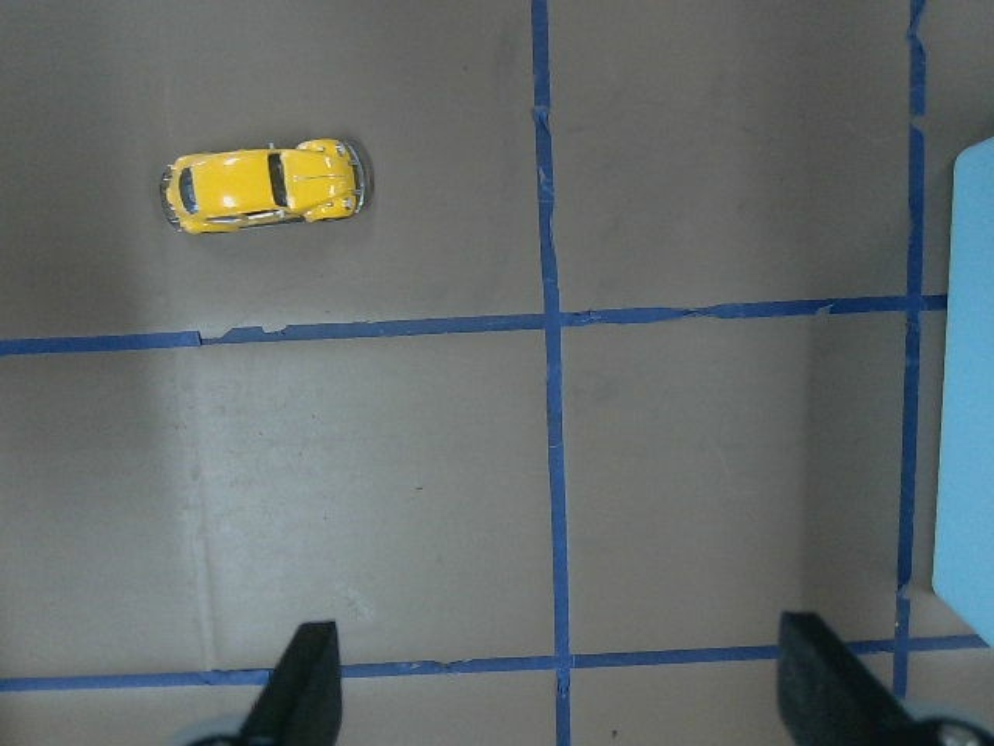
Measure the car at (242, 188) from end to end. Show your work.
Real size ~ 12.8 cm
Opposite edges: (162, 198), (366, 174)
Size in pixels = sqrt((366 - 162)**2 + (198 - 174)**2) = 205 px
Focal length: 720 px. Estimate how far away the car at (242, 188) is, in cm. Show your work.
Distance from the camera = focal length * real size / size in pixels = 720 * 12.8 / 205 = 45.0 cm
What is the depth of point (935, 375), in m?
0.480
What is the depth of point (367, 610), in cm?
50.6
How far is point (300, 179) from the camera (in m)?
0.440
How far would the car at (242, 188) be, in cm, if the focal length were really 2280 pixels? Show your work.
Distance from the camera = focal length * real size / size in pixels = 2280 * 12.8 / 205 = 142.4 cm
